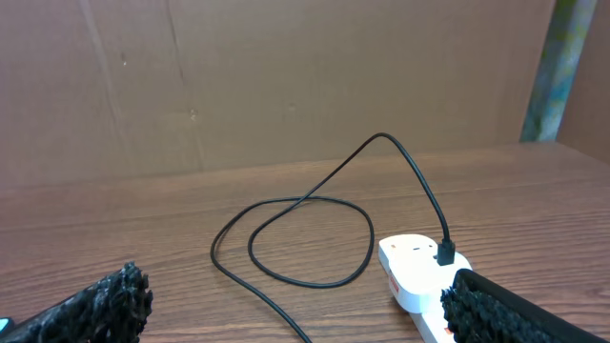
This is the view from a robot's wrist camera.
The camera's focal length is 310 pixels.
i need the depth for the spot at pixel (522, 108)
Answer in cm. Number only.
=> 62.1
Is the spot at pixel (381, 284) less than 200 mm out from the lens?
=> Nope.
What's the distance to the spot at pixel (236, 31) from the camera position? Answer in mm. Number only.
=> 544
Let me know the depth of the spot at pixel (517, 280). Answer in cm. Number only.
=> 31.8
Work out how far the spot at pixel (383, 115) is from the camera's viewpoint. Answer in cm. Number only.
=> 61.5
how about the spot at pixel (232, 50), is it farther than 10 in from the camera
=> Yep.
